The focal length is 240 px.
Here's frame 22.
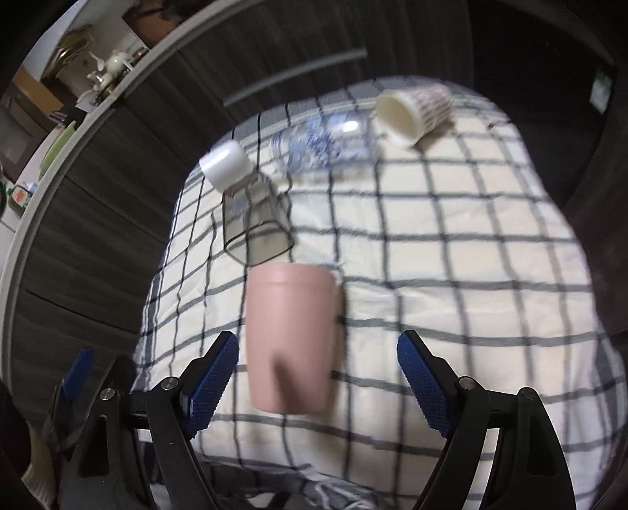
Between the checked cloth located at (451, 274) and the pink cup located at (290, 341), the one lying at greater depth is the checked cloth.
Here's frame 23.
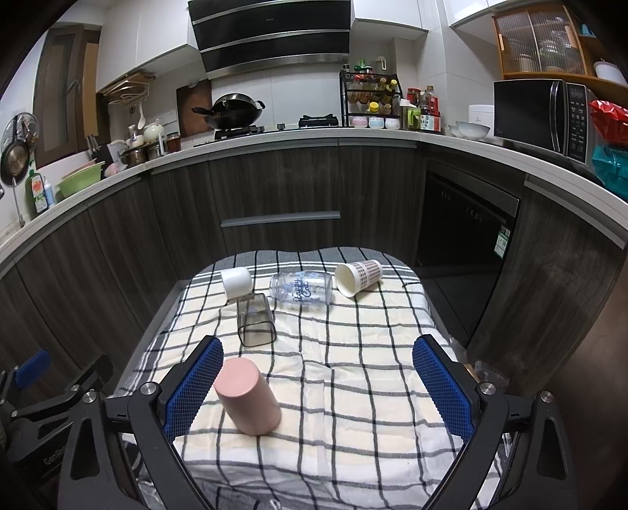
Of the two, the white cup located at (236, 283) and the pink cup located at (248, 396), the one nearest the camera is the pink cup.
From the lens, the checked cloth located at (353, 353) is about 401 mm away.
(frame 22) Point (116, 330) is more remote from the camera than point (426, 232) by 397 mm.
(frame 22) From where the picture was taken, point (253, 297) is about 179 mm away.
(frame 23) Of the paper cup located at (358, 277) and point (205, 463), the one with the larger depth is the paper cup located at (358, 277).
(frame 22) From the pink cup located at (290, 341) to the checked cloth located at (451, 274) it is 148 mm.
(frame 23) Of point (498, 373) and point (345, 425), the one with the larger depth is point (498, 373).
